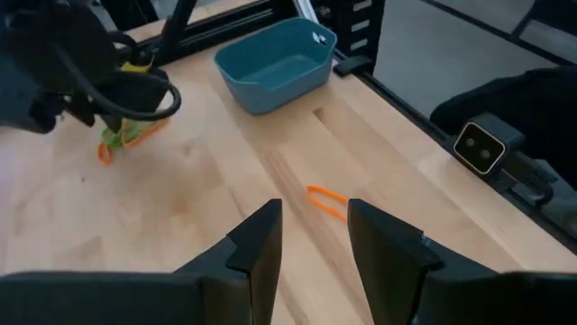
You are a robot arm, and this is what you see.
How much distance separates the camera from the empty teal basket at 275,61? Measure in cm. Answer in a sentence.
The empty teal basket at 275,61 sits about 45.2 cm away.
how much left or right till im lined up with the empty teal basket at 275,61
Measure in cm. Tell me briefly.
Maybe 3.6 cm to the left.
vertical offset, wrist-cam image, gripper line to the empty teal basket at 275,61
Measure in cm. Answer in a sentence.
That's 5.2 cm up, gripper frame.
